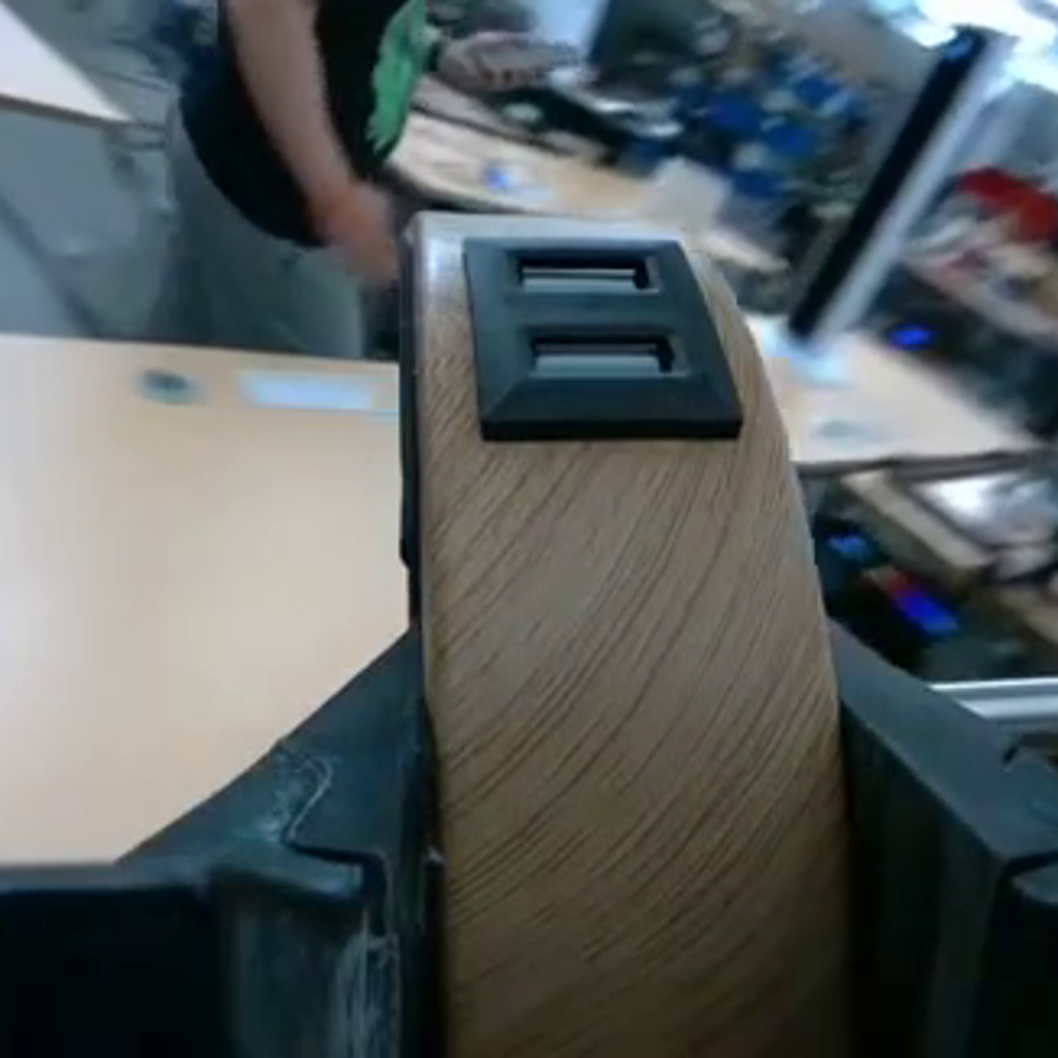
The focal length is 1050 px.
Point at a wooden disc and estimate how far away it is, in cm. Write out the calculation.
Pixel: (634, 686)
Edges: (428, 648), (823, 623)
Size in the image = sqrt((823 - 428)^2 + (648 - 623)^2) = 396 px
Real size: about 3.3 cm
Depth = focal length * real size / size in the image = 1050 * 3.3 / 396 = 8.8 cm
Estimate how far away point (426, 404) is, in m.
0.097
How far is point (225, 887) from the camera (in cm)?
3.9
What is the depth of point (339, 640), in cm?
96.6
